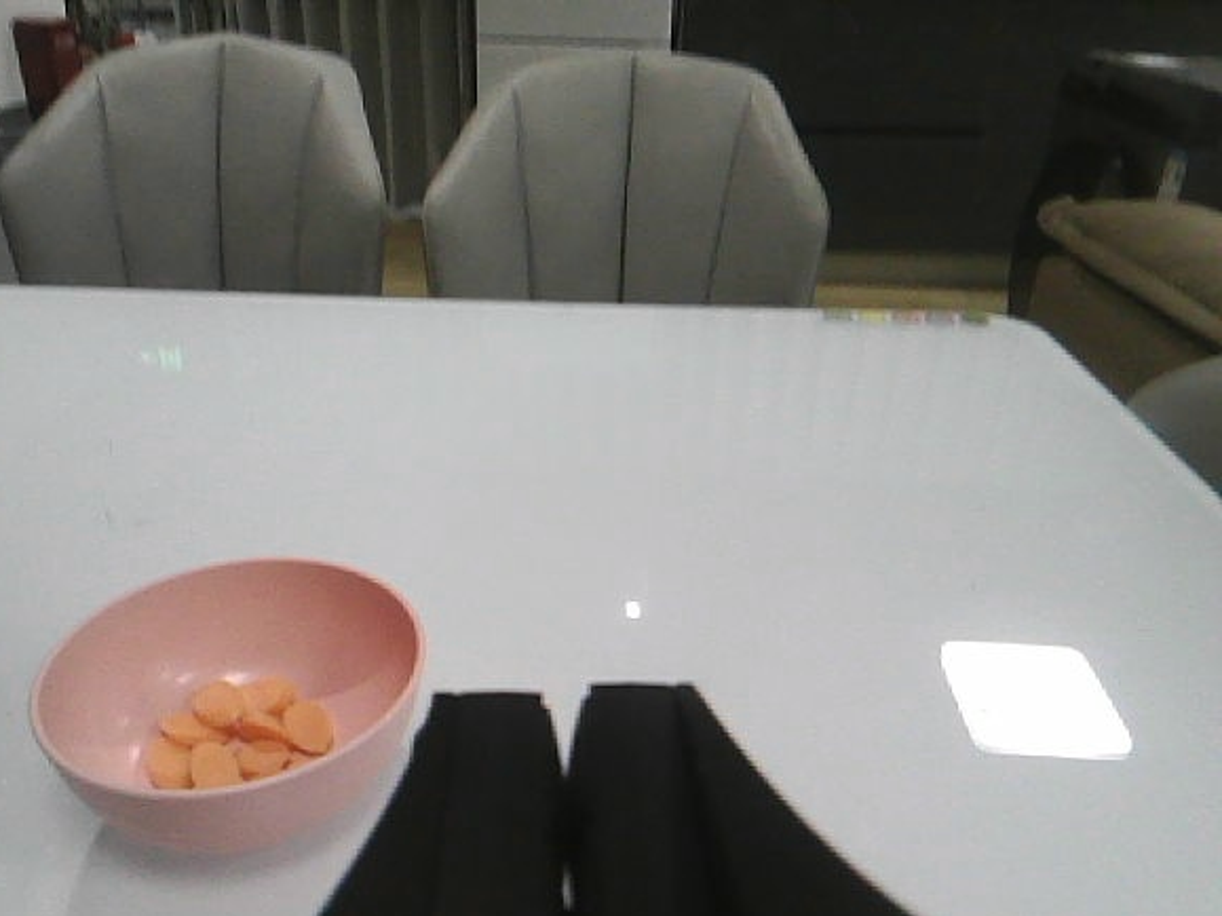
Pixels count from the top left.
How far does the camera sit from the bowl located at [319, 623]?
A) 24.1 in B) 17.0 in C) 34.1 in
B
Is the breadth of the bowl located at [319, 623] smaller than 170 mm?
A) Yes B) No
A
